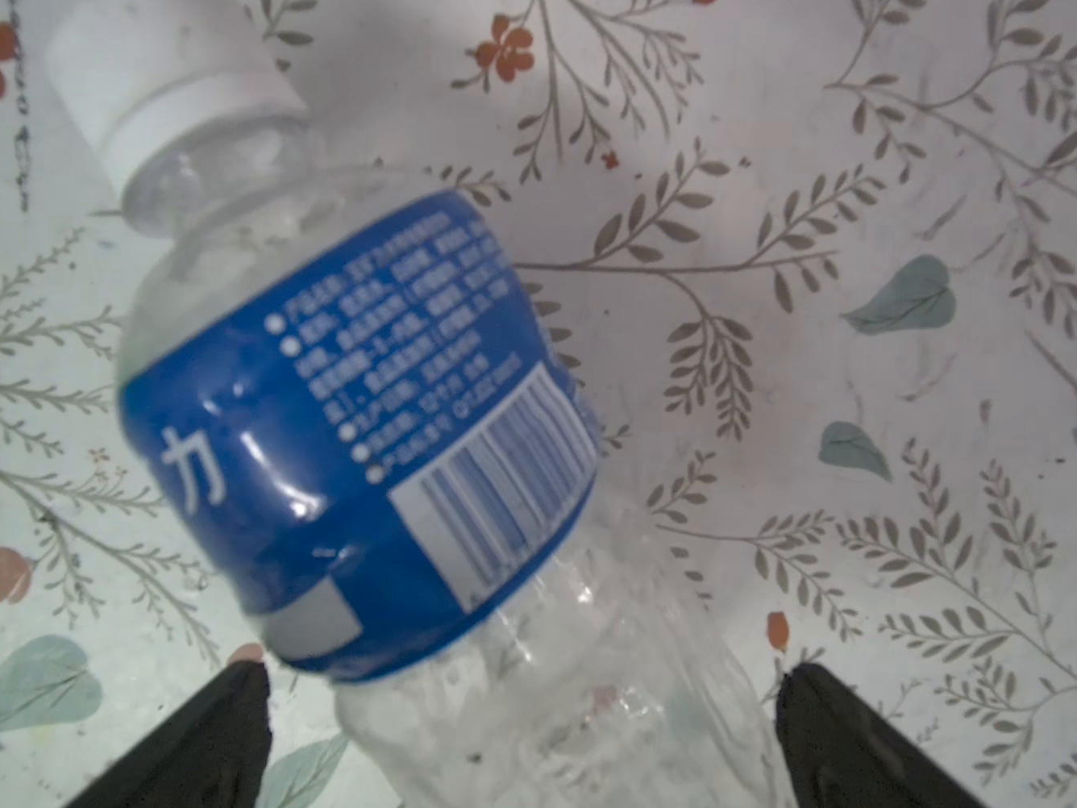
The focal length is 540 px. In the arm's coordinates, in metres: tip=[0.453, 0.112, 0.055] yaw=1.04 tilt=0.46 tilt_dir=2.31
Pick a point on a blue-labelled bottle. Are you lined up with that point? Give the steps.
Blue-labelled bottle: pixel (359, 424)
Going straight down, the gripper lands at: (507, 607)
Gap right in the image ≈ -0.026 m
Gap up in the image ≈ 0.048 m
Image right, in the arm's axes = (cos(yaw), sin(yaw)) = (cos(1.04), sin(1.04)) = (0.506, 0.862)
Image up, in the arm's axes = (-sin(yaw), cos(yaw)) = (-0.862, 0.506)
Move = gap right · image right + gap up · image up = -0.026 · (0.506, 0.862) + 0.048 · (-0.862, 0.506) = (-0.055, 0.002) m
New position = tip + move = (0.453, 0.112) + (-0.055, 0.002) = (0.398, 0.114) m
Length of the move = √((-0.055)² + 0.002²) = 0.055 m
Lined up (within 0.02 m)? 0.055 ≥ 0.02, so no
